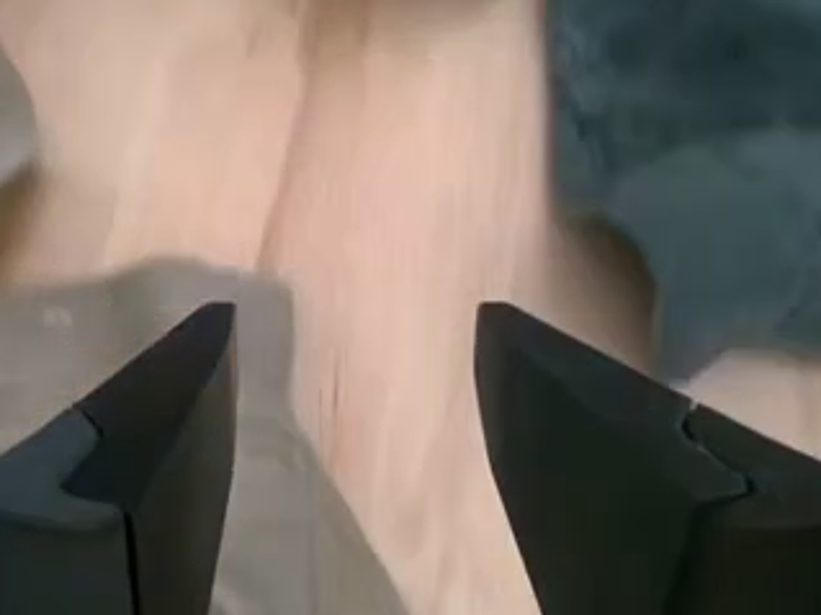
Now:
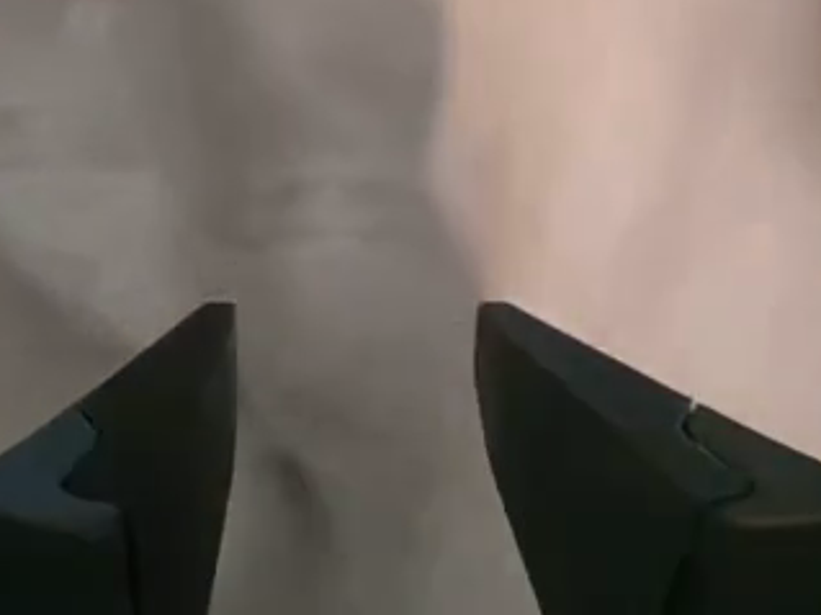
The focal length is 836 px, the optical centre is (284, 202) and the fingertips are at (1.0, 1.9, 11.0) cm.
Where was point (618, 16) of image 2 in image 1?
[408, 293]
